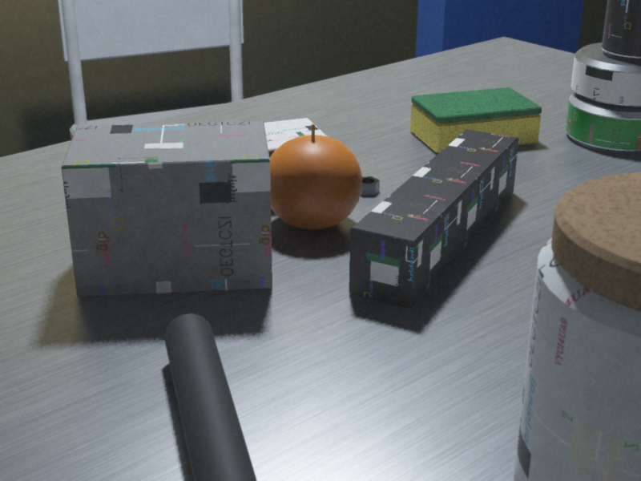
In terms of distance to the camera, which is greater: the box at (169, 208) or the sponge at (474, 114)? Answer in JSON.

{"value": "sponge"}

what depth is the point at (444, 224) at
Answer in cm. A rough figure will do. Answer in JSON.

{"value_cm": 57}

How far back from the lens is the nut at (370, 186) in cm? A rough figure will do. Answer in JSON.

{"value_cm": 69}

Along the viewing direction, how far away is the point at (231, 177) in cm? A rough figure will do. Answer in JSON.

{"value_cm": 53}

